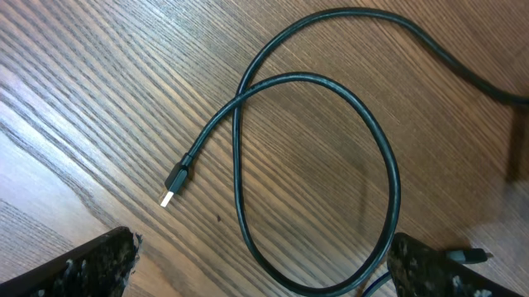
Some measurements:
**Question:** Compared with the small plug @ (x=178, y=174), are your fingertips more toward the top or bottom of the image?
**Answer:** bottom

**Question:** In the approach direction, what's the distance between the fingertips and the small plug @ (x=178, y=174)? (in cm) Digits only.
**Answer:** 9.3

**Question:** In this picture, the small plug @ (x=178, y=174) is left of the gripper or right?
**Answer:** left

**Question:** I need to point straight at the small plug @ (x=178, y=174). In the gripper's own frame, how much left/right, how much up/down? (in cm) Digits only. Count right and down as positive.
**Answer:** (-6.1, 2.9)

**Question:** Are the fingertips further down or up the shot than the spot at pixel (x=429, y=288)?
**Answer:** up

